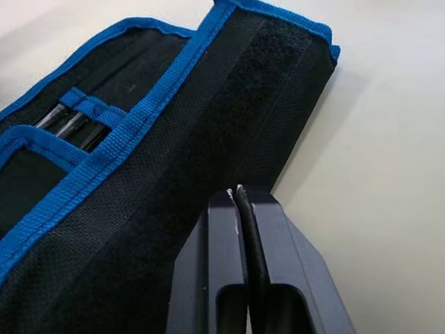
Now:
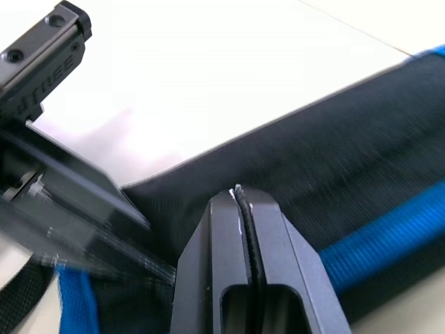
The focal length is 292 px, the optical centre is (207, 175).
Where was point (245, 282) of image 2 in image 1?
on the gripper
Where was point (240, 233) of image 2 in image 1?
on the gripper
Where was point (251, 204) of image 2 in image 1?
on the gripper
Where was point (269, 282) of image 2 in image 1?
on the gripper
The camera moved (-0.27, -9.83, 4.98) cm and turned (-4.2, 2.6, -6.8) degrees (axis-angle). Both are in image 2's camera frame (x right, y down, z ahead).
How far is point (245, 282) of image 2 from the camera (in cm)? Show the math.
Match in image 1: it moves with the camera, so can't triangulate
Estimated depth ≈ 5.8 cm
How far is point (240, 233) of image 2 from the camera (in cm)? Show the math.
Match in image 1: it moves with the camera, so can't triangulate
Estimated depth ≈ 6.8 cm
